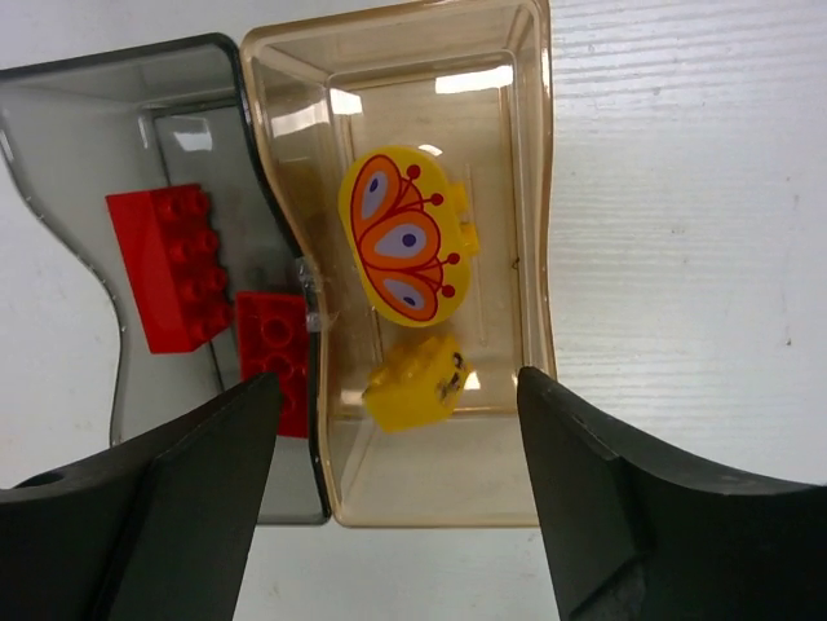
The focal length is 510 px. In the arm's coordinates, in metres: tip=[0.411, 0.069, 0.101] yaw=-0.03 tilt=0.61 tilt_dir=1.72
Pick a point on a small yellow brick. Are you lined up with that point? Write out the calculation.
Small yellow brick: at (416, 383)
Spot straight below the gripper: (425, 311)
Offset right in the picture: about 0.001 m
Offset up in the picture: about -0.013 m
Picture right, in the arm's axes = (cos(yaw), sin(yaw)) = (cos(-0.03), sin(-0.03)) = (1.000, -0.030)
Picture up, in the arm's axes = (-sin(yaw), cos(yaw)) = (0.030, 1.000)
Move = offset right * picture right + offset up * picture up = 0.001 * (1.000, -0.030) + (-0.013) * (0.030, 1.000) = (0.001, -0.013) m
New position = tip + move = (0.411, 0.069) + (0.001, -0.013) = (0.412, 0.056) m
Length of the move = sqrt(0.001^2 + (-0.013)^2) = 0.013 m
Lined up (within 0.02 m)? 0.013 < 0.02, so yes
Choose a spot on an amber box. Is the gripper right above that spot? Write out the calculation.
Amber box: at (427, 485)
Spot straight below the gripper: (425, 311)
Offset right in the picture: about 0.005 m
Offset up in the picture: about -0.056 m
Picture right, in the arm's axes = (cos(yaw), sin(yaw)) = (cos(-0.03), sin(-0.03)) = (1.000, -0.030)
Picture up, in the arm's axes = (-sin(yaw), cos(yaw)) = (0.030, 1.000)
Move = offset right * picture right + offset up * picture up = 0.005 * (1.000, -0.030) + (-0.056) * (0.030, 1.000) = (0.003, -0.056) m
New position = tip + move = (0.411, 0.069) + (0.003, -0.056) = (0.414, 0.013) m
Length of the move = sqrt(0.003^2 + (-0.056)^2) = 0.056 m
Lined up (within 0.02 m)? 0.056 >= 0.02, so no
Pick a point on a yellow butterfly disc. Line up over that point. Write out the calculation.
Yellow butterfly disc: at (403, 233)
Spot straight below the gripper: (425, 311)
Offset right in the picture: about -0.003 m
Offset up in the picture: about 0.038 m
Picture right, in the arm's axes = (cos(yaw), sin(yaw)) = (cos(-0.03), sin(-0.03)) = (1.000, -0.030)
Picture up, in the arm's axes = (-sin(yaw), cos(yaw)) = (0.030, 1.000)
Move = offset right * picture right + offset up * picture up = -0.003 * (1.000, -0.030) + 0.038 * (0.030, 1.000) = (-0.002, 0.038) m
New position = tip + move = (0.411, 0.069) + (-0.002, 0.038) = (0.409, 0.107) m
Length of the move = sqrt((-0.002)^2 + 0.038^2) = 0.038 m
Lined up before the move (within 0.02 m)? 0.038 >= 0.02, so no
